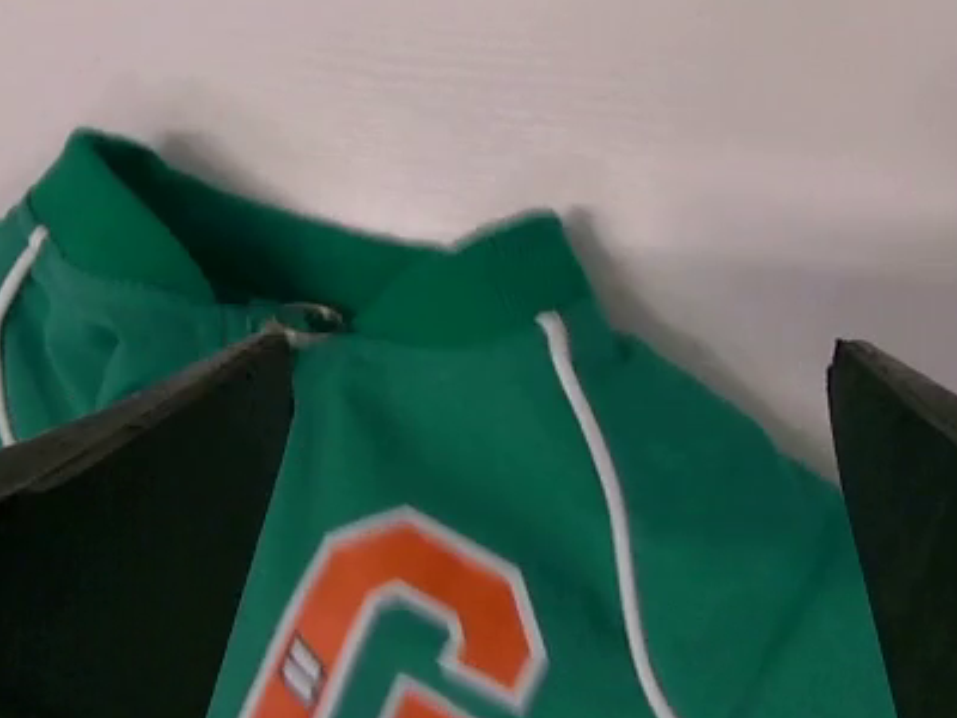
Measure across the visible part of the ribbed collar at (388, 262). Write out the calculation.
Actual span ≈ 16.6 cm
Endpoints: (29, 197), (587, 298)
Span in pixels = √((587 - 29)² + (298 - 197)²) = 567 px
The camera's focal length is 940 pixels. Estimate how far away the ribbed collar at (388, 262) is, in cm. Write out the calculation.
Distance = focal length × actual span / span in pixels = 940 × 16.6 / 567 = 27.5 cm
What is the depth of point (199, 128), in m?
0.299
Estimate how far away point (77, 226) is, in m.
0.263
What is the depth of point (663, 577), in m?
0.242
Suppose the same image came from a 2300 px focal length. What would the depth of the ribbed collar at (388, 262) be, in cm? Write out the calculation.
Distance = focal length × actual span / span in pixels = 2300 × 16.6 / 567 = 67.3 cm
